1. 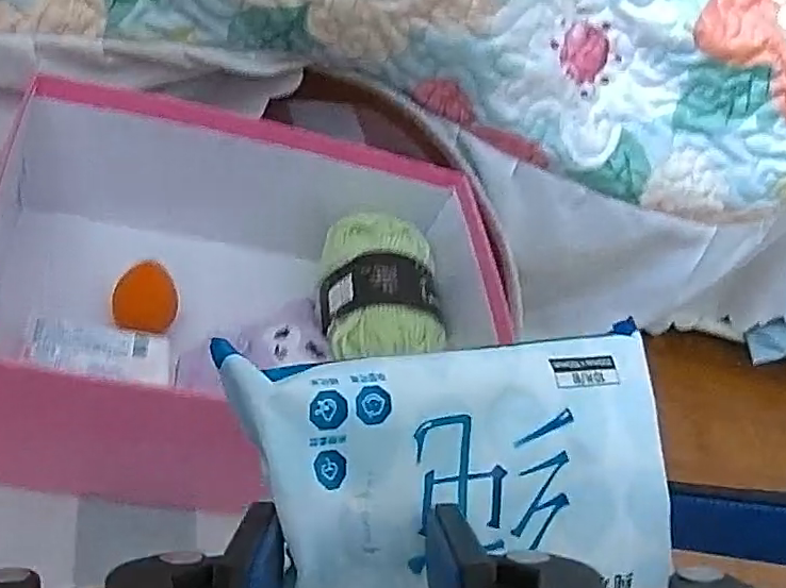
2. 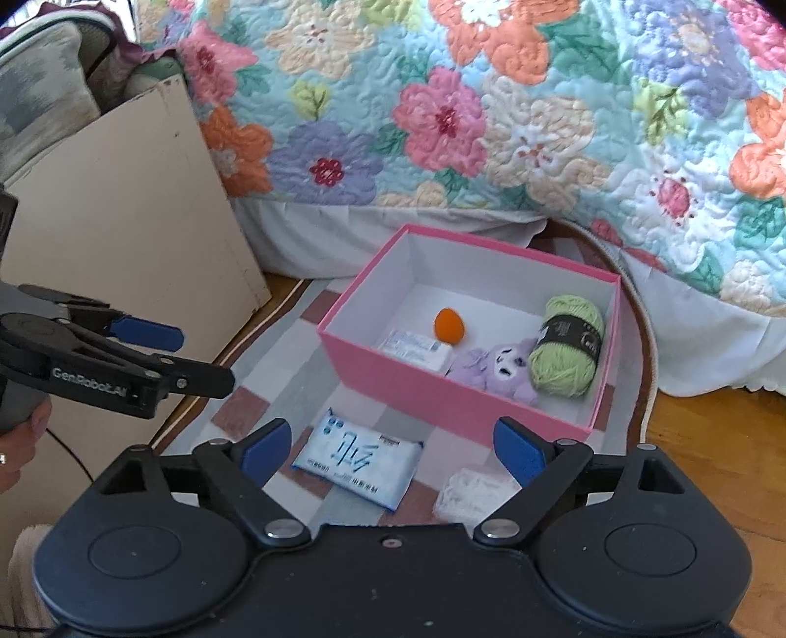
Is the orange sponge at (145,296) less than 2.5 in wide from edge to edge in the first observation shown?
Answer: yes
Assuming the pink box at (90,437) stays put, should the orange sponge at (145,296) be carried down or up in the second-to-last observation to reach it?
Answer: down
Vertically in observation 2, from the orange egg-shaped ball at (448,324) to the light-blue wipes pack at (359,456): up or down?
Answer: down
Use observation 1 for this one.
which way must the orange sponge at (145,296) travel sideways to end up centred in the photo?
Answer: right
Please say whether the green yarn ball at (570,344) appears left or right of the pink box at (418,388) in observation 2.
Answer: right
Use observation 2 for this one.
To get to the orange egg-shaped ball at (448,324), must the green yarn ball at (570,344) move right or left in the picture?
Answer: left
